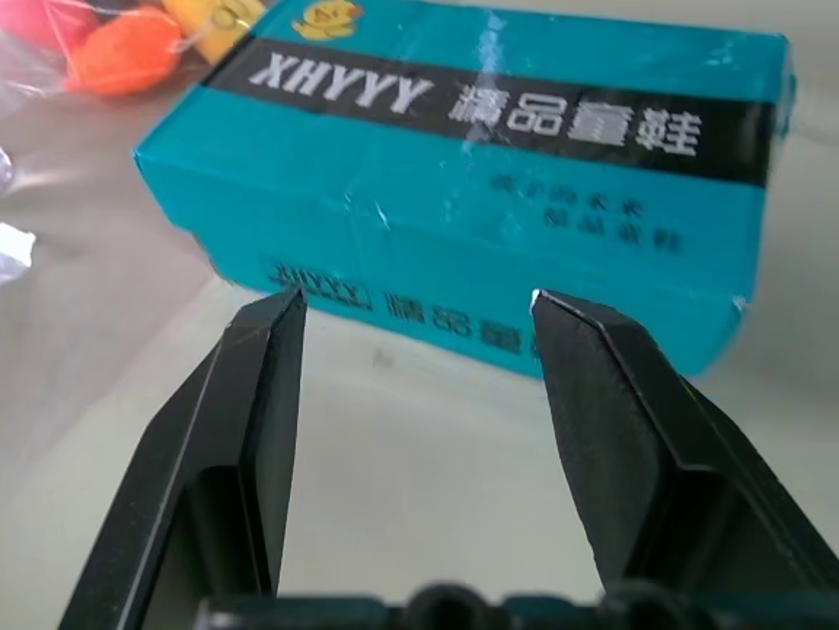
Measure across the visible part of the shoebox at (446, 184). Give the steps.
Physical span ≈ 20.9 cm
Edges: (135, 155), (762, 215)
Span in pixels = √((762 − 135)² + (215 − 155)²) = 630 px
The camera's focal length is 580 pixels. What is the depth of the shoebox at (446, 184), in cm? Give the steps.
Distance = focal length × physical span / span in pixels = 580 × 20.9 / 630 = 19.2 cm
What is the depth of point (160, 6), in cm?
36.3
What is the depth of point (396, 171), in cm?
18.6
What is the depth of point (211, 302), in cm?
27.9
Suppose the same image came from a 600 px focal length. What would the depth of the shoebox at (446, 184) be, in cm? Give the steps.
Distance = focal length × physical span / span in pixels = 600 × 20.9 / 630 = 19.9 cm
